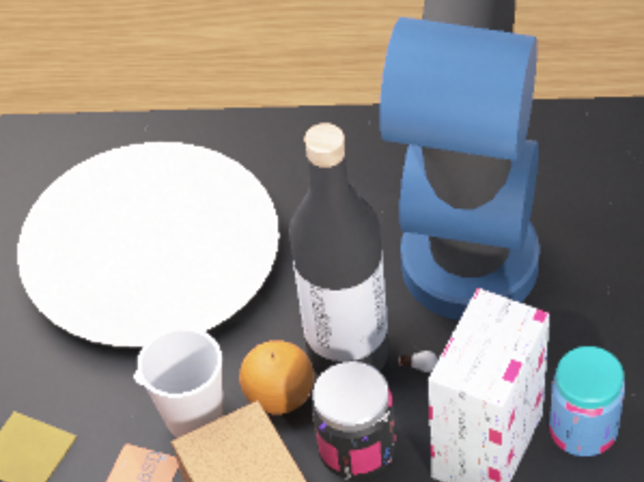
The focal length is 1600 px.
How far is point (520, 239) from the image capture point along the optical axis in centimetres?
142.0

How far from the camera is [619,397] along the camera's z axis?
1362 mm

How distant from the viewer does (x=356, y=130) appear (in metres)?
1.67

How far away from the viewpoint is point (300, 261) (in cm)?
135.5

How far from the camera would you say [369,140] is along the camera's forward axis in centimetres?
166.1

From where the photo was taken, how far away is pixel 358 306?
138.9cm

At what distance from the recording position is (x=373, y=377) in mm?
1370

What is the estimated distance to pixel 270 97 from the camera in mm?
2624

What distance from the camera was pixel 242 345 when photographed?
1.52 m
